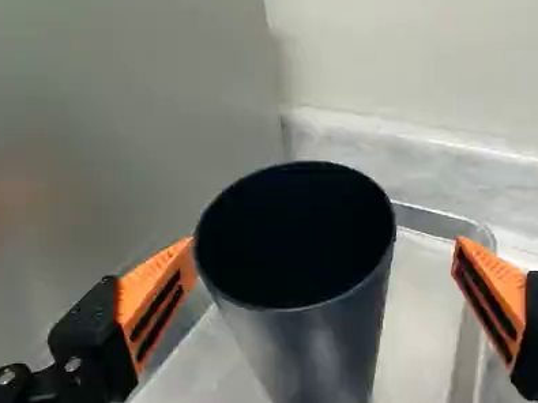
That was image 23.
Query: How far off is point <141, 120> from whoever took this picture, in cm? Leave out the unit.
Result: 21.7
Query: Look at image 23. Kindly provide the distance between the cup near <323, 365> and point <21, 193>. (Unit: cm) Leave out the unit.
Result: 16.4
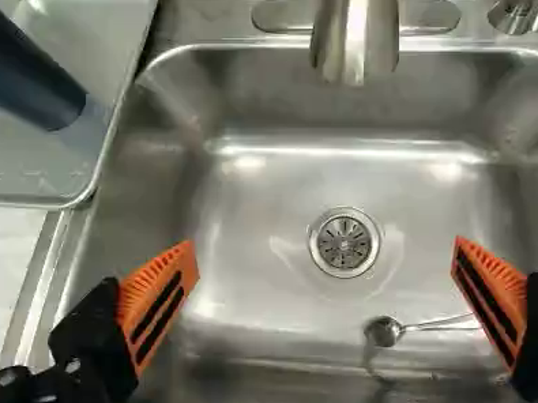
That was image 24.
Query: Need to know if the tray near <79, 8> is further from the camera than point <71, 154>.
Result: Yes.
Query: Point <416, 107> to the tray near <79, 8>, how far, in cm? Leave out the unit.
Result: 49.0
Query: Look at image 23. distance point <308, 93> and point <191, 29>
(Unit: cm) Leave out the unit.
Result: 19.4
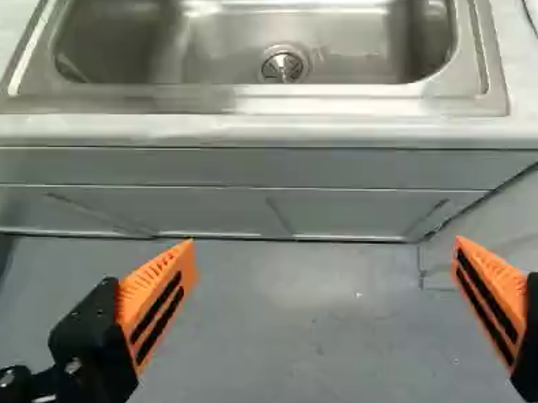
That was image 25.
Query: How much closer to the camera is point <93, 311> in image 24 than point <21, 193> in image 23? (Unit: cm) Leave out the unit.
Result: 4.5
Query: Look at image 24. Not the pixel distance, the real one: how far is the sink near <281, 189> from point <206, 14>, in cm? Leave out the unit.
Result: 28.4
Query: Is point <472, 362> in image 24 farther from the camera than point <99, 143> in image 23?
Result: Yes.
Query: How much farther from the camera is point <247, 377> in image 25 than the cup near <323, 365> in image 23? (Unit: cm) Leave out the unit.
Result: 96.6
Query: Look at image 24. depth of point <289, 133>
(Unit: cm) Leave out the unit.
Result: 55.5
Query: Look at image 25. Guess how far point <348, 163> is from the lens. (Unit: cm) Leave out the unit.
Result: 42.3
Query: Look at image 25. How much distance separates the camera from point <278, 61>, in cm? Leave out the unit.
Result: 65.7
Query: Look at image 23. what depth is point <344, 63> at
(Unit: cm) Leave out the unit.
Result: 34.3
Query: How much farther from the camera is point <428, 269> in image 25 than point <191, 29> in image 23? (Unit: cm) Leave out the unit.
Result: 74.1
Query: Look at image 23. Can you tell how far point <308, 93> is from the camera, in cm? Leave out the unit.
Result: 39.2
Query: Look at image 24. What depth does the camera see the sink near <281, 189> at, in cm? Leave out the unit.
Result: 56.3
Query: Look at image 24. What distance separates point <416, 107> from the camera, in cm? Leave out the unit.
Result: 44.7
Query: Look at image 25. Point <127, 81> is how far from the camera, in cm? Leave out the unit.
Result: 59.0
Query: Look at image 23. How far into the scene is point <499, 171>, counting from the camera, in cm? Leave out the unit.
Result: 29.1
